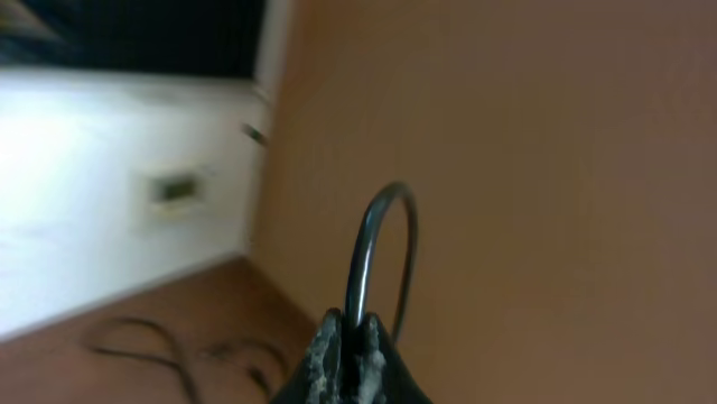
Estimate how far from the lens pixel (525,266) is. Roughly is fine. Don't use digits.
Forty-eight centimetres
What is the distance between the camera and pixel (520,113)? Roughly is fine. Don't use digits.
Forty-six centimetres
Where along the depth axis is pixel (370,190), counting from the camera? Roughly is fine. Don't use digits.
Sixty-three centimetres
